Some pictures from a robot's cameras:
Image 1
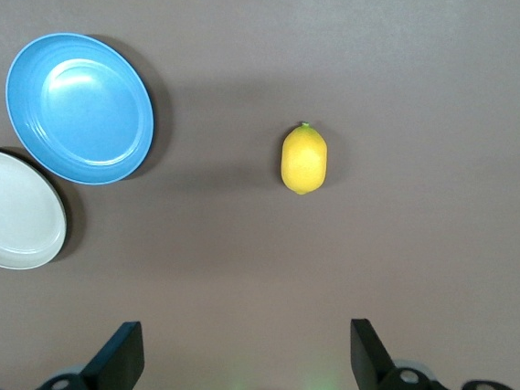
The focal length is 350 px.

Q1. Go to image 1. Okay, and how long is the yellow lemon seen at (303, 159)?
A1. close to 0.091 m

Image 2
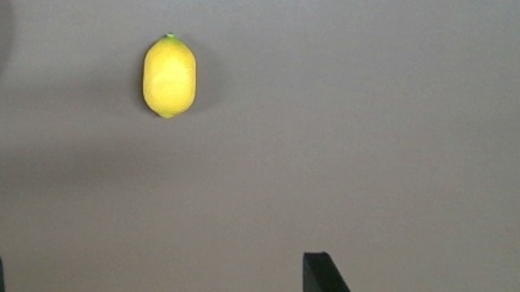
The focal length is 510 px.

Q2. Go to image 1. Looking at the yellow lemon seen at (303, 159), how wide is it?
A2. Maybe 0.058 m.

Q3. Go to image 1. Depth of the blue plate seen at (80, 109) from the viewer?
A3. Approximately 0.480 m.

